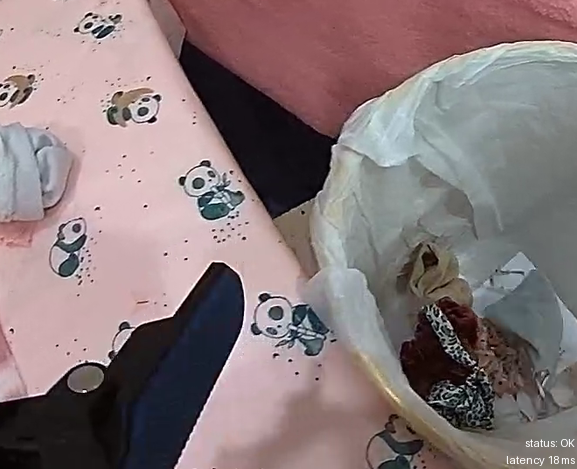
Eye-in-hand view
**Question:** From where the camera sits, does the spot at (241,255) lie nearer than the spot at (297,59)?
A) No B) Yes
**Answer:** B) Yes

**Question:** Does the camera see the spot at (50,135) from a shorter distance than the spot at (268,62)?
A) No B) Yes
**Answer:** B) Yes

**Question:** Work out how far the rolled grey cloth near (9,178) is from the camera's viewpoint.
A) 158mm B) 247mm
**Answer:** B) 247mm

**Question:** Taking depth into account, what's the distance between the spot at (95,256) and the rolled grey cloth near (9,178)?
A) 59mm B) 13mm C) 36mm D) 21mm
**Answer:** A) 59mm

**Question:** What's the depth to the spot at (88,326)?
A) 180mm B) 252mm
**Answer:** B) 252mm

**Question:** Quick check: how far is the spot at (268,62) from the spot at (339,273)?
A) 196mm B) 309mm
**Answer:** B) 309mm

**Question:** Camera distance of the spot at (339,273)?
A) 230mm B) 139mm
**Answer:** A) 230mm

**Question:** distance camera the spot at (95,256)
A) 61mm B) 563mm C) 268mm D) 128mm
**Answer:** C) 268mm

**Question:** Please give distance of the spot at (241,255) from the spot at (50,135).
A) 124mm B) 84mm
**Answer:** A) 124mm

